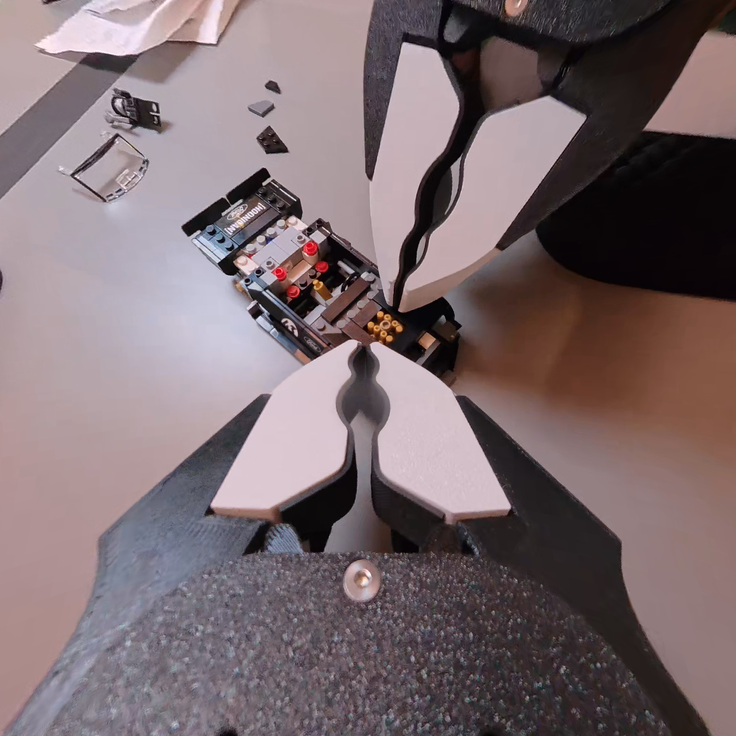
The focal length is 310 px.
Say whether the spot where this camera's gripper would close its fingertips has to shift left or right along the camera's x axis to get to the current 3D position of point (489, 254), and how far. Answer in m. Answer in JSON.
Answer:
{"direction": "right", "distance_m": 0.047}

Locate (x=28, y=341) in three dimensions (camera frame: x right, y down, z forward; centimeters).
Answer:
(-20.8, -1.6, 18.9)

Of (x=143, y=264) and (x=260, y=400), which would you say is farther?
(x=143, y=264)

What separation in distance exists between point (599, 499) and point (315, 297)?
0.19 meters

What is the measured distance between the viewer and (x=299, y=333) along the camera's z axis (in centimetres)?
16.3

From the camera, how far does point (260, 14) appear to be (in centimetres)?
30.8

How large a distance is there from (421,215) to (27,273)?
0.26 meters

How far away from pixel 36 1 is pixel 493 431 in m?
0.59

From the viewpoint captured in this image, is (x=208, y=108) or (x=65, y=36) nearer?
(x=208, y=108)

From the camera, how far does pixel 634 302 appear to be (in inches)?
7.80

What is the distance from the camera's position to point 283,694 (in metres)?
0.04

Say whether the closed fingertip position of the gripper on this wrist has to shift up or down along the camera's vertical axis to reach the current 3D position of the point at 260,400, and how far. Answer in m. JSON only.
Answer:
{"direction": "down", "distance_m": 0.019}

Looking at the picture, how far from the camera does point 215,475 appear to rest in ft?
0.23

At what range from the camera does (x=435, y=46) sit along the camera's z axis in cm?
9.7

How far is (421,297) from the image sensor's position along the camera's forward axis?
144 millimetres

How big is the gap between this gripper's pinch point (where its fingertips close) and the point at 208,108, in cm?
27.6

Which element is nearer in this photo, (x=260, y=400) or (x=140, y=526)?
(x=140, y=526)

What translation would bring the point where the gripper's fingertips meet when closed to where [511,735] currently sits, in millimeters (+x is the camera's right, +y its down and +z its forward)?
(18, 52, -107)

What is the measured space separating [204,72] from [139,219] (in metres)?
0.17

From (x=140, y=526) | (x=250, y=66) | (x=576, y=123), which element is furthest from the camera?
(x=250, y=66)

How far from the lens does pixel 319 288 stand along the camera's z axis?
0.17 m

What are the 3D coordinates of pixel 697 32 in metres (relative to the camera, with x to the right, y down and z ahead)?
(0.077, -0.078, 0.072)

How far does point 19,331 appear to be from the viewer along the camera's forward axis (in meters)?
0.19

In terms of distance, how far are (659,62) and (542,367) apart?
0.442 ft

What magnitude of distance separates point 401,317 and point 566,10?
4.29 inches

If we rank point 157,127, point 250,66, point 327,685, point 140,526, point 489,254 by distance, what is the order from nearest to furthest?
point 327,685 → point 140,526 → point 489,254 → point 157,127 → point 250,66

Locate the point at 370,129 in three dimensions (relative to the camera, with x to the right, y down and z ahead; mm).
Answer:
(1, -91, 117)
